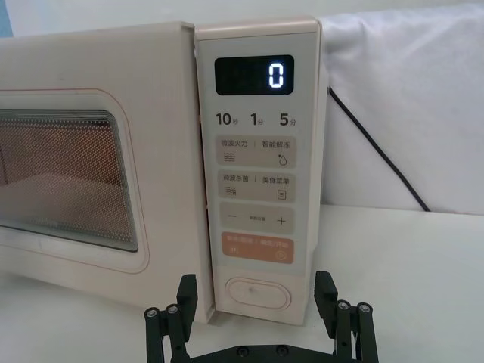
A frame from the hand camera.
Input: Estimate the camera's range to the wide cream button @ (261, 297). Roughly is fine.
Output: The depth is 0.25 m.
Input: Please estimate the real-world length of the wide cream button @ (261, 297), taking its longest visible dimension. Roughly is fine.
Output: 0.06 m end to end.
